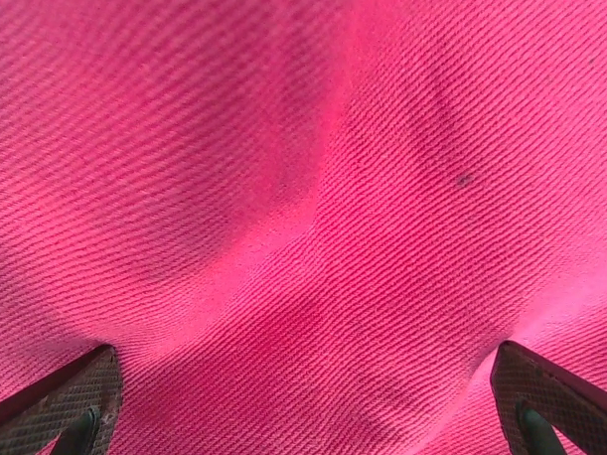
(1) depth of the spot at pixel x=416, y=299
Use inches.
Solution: 3.7 in
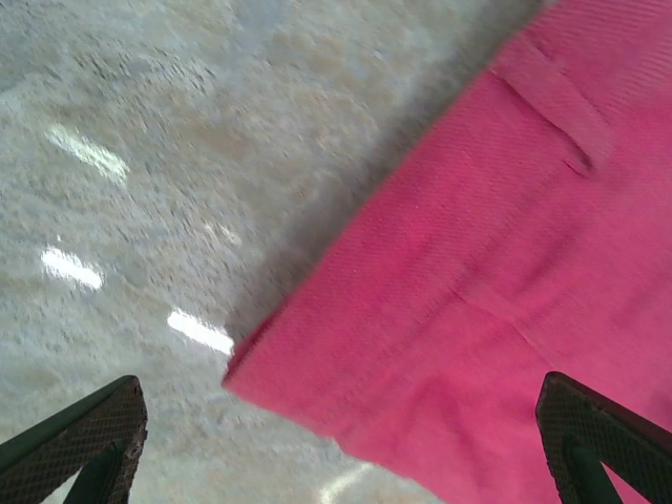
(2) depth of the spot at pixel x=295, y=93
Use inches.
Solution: 4.6 in
